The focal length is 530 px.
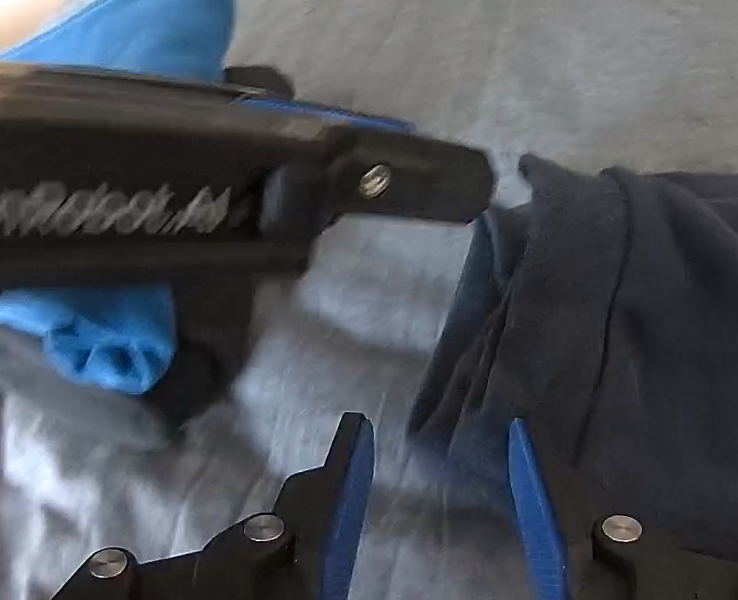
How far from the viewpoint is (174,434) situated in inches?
8.12

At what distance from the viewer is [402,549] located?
0.540ft

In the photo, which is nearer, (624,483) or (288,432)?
(624,483)

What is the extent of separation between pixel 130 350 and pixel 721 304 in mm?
188

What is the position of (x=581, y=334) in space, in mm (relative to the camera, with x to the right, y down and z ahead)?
(57, 10, 135)

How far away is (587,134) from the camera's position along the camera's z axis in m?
0.233

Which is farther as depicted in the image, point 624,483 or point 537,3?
point 537,3

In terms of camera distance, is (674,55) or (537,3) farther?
(537,3)

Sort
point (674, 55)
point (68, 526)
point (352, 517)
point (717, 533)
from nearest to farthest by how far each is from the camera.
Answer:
point (352, 517)
point (717, 533)
point (68, 526)
point (674, 55)

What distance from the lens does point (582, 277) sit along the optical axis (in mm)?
137

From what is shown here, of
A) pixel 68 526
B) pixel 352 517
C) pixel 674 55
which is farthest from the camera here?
pixel 674 55

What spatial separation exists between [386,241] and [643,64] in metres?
0.178

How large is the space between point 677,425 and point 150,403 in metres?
0.183

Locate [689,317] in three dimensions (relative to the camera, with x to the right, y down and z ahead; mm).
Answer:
(89, 6, 130)

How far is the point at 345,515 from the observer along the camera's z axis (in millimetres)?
87

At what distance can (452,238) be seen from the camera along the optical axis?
226mm

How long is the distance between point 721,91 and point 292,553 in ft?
0.951

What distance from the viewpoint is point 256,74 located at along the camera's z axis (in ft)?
0.853

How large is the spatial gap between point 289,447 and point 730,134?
0.249 meters

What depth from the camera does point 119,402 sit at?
0.648 feet

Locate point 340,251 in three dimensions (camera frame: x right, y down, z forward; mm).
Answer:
(-13, -22, 239)

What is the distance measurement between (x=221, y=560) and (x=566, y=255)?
11.5cm

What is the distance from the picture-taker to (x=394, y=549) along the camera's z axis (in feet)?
0.542
